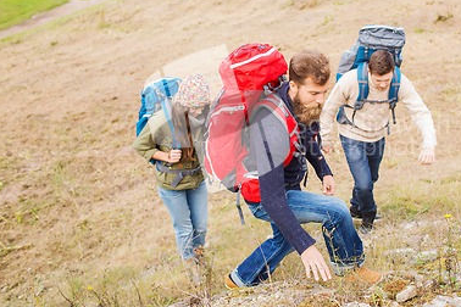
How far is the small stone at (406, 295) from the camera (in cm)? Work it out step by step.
Edges: (396, 302), (417, 287)
Actual span ≈ 16.4 cm
Apparent span = √((417 − 396)² + (302 − 287)²) = 26 px
Focal length ≈ 480 px
Depth = focal length × actual span ÷ apparent span = 480 × 16.4 ÷ 26 = 302.8 cm
